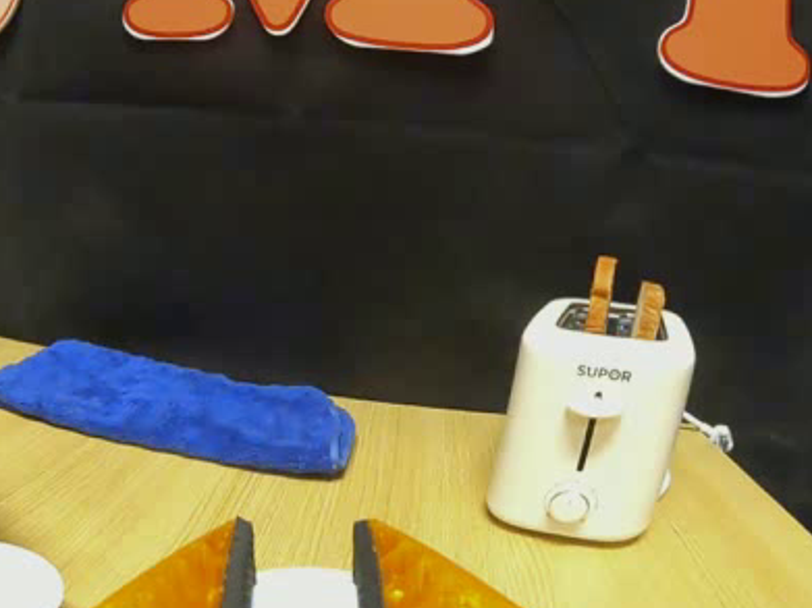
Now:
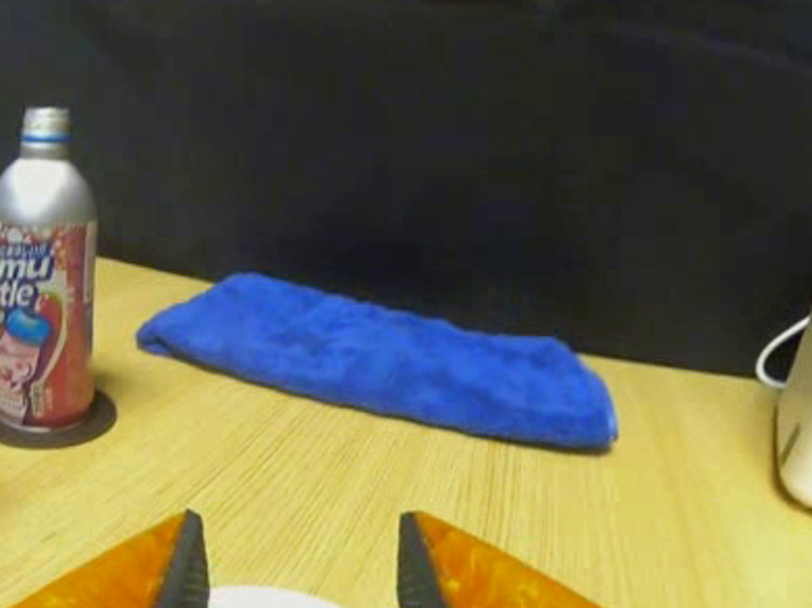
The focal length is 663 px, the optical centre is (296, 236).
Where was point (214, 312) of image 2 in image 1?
[37, 371]
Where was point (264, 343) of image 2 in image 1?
[70, 396]
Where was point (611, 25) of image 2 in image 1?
[343, 122]
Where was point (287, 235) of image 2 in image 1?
[97, 304]
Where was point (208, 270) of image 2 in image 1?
[38, 336]
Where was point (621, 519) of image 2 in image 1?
[330, 529]
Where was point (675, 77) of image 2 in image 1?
[400, 162]
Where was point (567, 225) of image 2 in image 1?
[318, 290]
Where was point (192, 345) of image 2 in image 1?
[13, 398]
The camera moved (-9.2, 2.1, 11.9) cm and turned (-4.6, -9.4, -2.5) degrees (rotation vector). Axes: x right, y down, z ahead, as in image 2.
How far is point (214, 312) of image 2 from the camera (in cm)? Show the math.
In image 1: (37, 371)
Lens distortion: too large to triangulate
Depth ~ 52.9 cm
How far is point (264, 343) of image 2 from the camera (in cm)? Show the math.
In image 1: (70, 396)
Lens distortion: too large to triangulate
Depth ~ 48.1 cm
